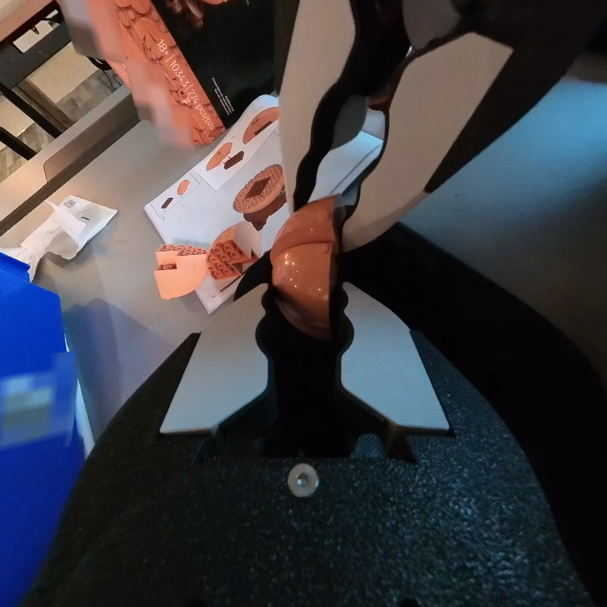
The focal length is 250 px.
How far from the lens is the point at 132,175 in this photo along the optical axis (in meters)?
0.323

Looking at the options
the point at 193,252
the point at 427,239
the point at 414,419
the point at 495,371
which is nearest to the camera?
the point at 414,419

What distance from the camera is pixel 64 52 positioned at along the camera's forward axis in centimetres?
274.8

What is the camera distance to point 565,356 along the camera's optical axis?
105 millimetres

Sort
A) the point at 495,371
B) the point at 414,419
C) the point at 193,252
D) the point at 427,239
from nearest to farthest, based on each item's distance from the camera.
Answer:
the point at 414,419 < the point at 495,371 < the point at 427,239 < the point at 193,252

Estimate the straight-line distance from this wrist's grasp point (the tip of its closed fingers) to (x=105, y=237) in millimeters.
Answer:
267

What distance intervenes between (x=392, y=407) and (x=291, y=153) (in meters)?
0.115

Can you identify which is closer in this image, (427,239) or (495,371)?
(495,371)

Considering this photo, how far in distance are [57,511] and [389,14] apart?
27.3cm

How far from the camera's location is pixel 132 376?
19.2 centimetres

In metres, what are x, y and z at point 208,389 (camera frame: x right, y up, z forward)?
(-0.027, -0.025, 0.073)

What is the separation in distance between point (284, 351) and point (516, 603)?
0.121 metres

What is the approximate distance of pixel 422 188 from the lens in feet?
0.320

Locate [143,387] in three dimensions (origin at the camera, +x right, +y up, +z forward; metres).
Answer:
(-0.047, -0.024, 0.074)

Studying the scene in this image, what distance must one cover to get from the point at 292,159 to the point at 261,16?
0.818 ft

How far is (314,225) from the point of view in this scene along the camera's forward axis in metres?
0.127

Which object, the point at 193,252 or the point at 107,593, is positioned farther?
the point at 193,252

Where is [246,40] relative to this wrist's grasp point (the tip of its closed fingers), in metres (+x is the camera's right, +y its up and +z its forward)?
(-0.057, 0.253, 0.109)

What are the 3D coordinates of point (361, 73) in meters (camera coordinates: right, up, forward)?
(0.022, 0.089, 0.098)

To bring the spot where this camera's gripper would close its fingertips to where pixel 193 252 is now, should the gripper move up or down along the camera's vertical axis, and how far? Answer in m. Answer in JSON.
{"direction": "up", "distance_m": 0.030}

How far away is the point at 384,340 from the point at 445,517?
5.1 cm

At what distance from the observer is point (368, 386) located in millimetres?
73

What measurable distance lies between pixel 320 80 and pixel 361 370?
0.108 metres

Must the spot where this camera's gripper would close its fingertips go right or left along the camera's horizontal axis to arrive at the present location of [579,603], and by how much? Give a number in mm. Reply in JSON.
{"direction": "right", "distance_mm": 42}

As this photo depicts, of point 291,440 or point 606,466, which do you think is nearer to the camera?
point 606,466

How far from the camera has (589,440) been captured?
9.4cm

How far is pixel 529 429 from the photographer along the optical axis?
9.9 cm
